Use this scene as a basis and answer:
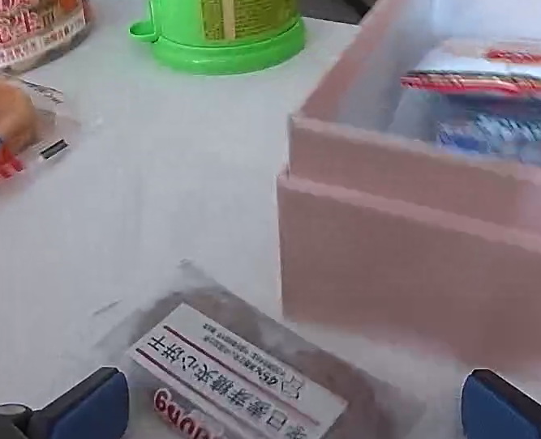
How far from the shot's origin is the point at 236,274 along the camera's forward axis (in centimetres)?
19.1

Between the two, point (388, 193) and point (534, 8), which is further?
point (534, 8)

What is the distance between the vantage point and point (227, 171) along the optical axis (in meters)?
0.233

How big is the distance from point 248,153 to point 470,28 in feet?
0.456

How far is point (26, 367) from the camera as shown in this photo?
165mm

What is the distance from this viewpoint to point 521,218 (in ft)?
0.434

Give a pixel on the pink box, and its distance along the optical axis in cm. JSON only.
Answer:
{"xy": [528, 271], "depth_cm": 13.7}

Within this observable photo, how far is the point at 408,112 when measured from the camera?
23.4 cm

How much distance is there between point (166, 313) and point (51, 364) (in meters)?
0.038

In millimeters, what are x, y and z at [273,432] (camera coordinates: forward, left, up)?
(149, -1, -55)

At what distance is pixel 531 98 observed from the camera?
0.223 meters

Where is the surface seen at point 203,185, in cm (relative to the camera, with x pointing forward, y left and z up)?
(22.6, 2.5, 1.3)

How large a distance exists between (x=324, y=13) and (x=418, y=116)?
148.5cm

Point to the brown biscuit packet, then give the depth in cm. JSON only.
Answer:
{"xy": [260, 393], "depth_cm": 15.8}

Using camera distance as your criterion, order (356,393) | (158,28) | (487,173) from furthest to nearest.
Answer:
(158,28) → (356,393) → (487,173)

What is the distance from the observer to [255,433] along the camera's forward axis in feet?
0.488

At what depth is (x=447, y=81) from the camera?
21.3 centimetres

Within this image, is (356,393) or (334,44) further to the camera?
(334,44)

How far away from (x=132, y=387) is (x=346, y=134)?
3.51 inches
